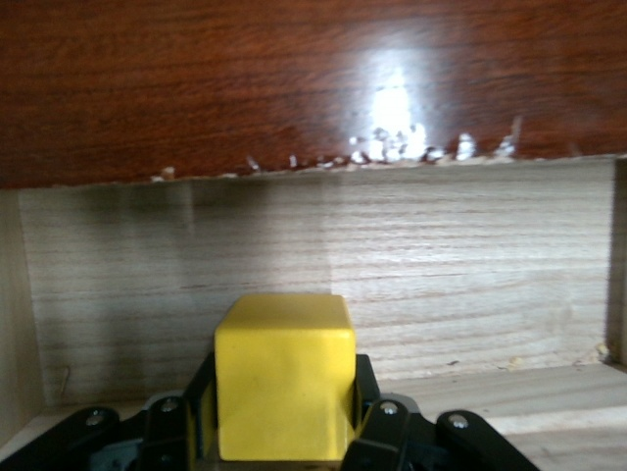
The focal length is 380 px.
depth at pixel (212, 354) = 15.2 centimetres
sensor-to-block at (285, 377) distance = 13.5 centimetres
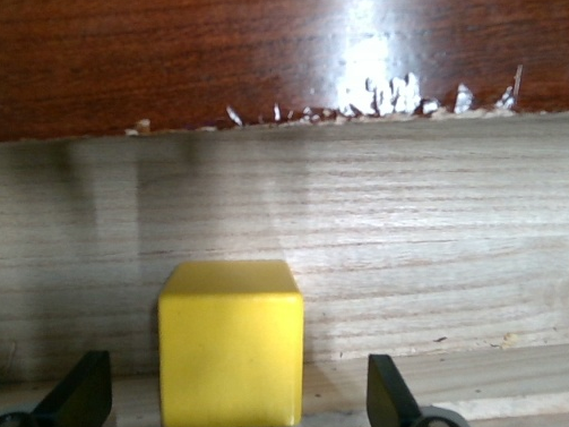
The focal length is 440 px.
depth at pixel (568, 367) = 19.9 centimetres
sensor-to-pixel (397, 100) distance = 10.8 centimetres
